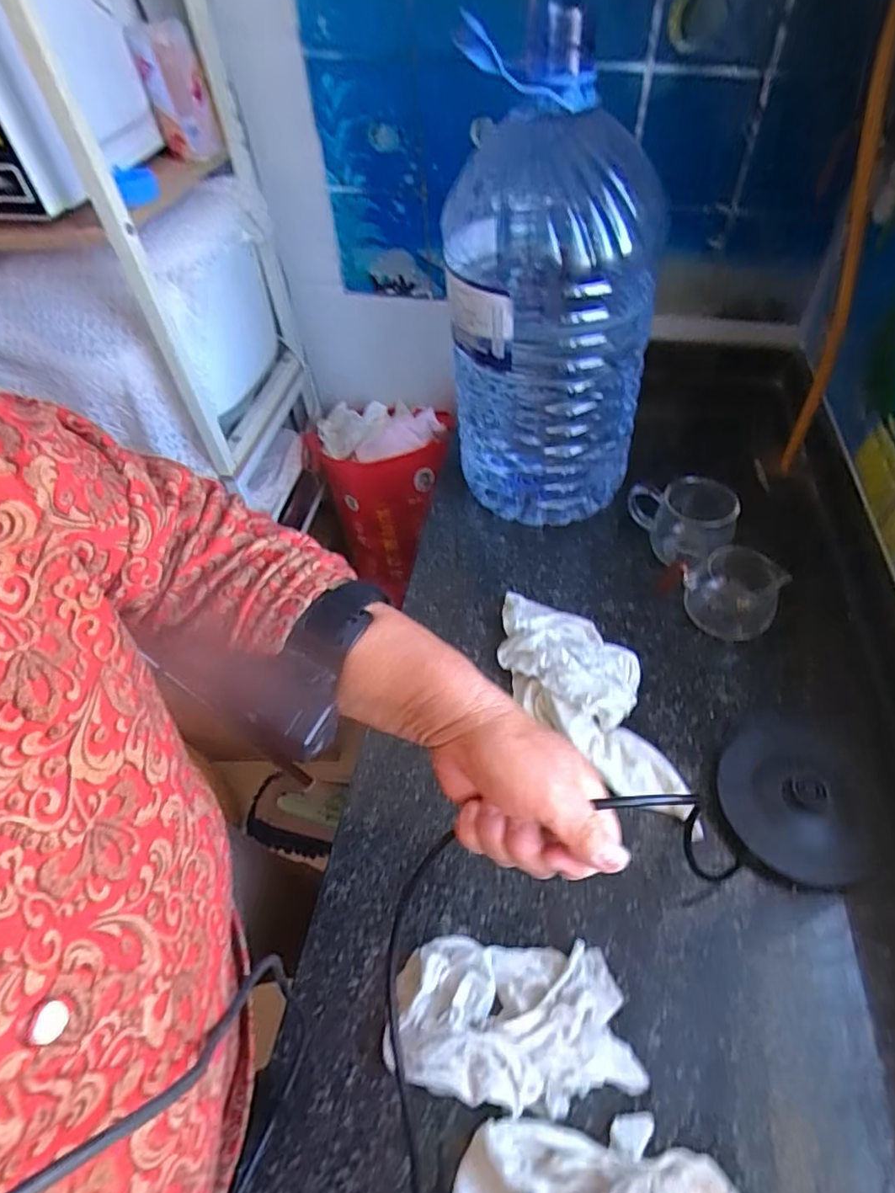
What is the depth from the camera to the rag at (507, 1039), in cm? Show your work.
Edges: (404, 1076), (648, 1076)
Real size across the view ~ 18.0 cm
Apparent size = 648 - 404 = 244 px
Focal length ~ 600 px
Distance = focal length * real size / apparent size = 600 * 18.0 / 244 = 44.3 cm
